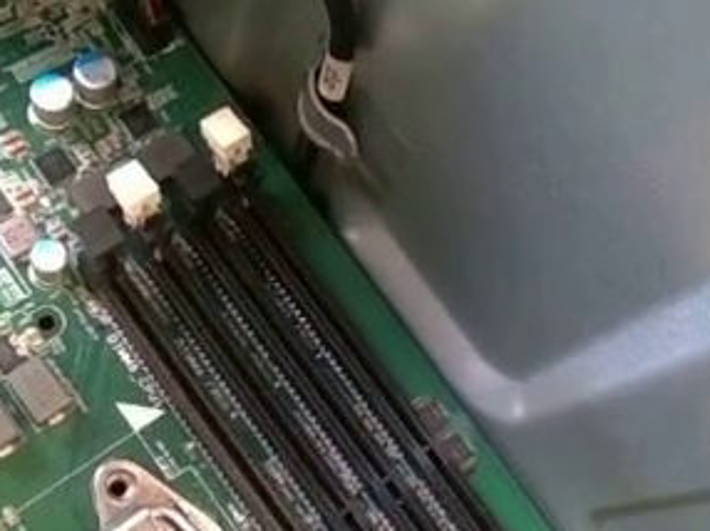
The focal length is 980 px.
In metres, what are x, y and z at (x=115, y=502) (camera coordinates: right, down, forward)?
(-0.042, 0.042, 0.167)

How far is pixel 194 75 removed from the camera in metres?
0.201

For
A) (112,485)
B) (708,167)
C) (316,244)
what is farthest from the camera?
(316,244)

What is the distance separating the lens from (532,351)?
0.175 m

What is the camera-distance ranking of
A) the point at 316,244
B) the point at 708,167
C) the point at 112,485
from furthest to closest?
the point at 316,244 > the point at 112,485 > the point at 708,167

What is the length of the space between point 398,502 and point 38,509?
65mm

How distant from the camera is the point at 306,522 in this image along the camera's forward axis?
6.86 inches

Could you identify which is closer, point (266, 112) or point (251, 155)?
point (251, 155)

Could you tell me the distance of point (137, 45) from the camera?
0.656 feet

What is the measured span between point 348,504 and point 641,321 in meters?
0.064

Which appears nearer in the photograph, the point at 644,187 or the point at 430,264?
the point at 644,187

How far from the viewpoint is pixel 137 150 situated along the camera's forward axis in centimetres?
18.8

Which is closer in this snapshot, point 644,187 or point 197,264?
point 644,187

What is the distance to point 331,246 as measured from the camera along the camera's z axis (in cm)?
19.6

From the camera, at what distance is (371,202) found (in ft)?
0.636

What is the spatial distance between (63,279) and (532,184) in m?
0.085

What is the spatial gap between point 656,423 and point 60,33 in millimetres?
134

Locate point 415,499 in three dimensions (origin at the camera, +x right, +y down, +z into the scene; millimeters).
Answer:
(11, 44, 180)

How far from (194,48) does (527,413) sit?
9.9 cm

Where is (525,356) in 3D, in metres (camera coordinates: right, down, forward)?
(0.031, 0.017, 0.177)

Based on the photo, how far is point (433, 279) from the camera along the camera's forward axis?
0.190 m

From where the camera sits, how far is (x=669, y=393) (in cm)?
14.1

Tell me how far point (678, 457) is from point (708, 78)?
0.061 meters
